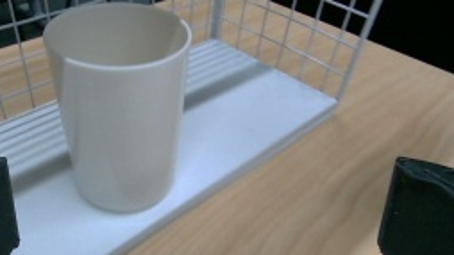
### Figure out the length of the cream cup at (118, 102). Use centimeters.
12.5 centimeters

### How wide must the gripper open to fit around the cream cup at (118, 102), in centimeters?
6.6 centimeters

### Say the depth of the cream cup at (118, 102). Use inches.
7.4 inches

